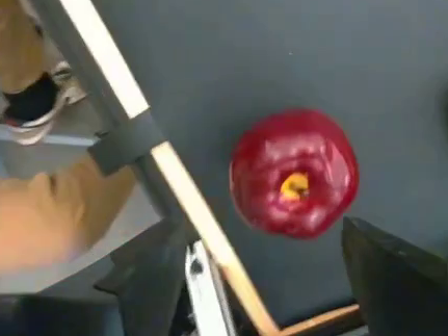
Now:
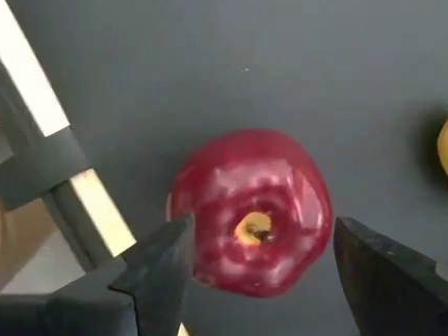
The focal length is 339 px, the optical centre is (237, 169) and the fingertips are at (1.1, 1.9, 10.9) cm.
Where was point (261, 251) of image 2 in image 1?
[300, 203]
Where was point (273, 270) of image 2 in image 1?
[310, 218]
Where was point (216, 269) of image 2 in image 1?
[267, 217]
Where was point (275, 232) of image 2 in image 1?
[311, 188]
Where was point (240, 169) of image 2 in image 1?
[284, 141]
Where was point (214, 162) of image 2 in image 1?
[264, 136]
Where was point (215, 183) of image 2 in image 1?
[265, 152]
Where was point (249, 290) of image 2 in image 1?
[292, 233]
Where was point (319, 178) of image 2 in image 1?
[348, 147]
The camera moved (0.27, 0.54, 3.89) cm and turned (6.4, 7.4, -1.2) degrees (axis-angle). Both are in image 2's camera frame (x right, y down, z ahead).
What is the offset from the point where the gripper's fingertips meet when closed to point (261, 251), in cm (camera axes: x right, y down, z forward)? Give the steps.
In image 1: (300, 203)
Lens distortion: small
With the camera's turn undone = (300, 203) rotated by (-6.4, -7.4, 1.2) degrees = (255, 242)
Shift in y = 242 - 251 = -9 px, too small to triangulate
Depth by eye ≈ 12.1 cm
Right of the camera = (x - centre x) × depth / focal length = (261 - 237) × 12.1 / 339 = 0.9 cm
Down from the camera = (y - centre y) × depth / focal length = (251 - 169) × 12.1 / 339 = 2.9 cm
Offset = (right, down, depth) - fingertips = (0.9, 2.9, 12.1) - (1.1, 1.9, 10.9) = (-0.2, 1.0, 1.2) cm
Would closing now pinch that exact spot? maybe
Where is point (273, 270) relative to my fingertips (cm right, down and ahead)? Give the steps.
In image 1: (310, 218)
Lens distortion: small
With the camera's turn undone = (310, 218) rotated by (-6.4, -7.4, 1.2) degrees = (265, 257)
Shift in y = 257 - 270 = -13 px
Pixels from centre = 257 - 169 = 88 px
Depth = (focal length × move down - pixels from centre × move ahead) / shift = (339 × 0.54 - 88 × 3.89) / (-13) = (183.06 - 342.32) / (-13) = -159.26 / (-13) = 12.3 cm
Right of the camera = (x - centre x) × depth / focal length = (273 - 237) × 12.3 / 339 = 1.3 cm
Down from the camera = (y - centre y) × depth / focal length = (270 - 169) × 12.3 / 339 = 3.7 cm
Offset = (right, down, depth) - fingertips = (1.3, 3.7, 12.3) - (1.1, 1.9, 10.9) = (0.2, 1.8, 1.4) cm
Would closing now pinch that exact spot? no
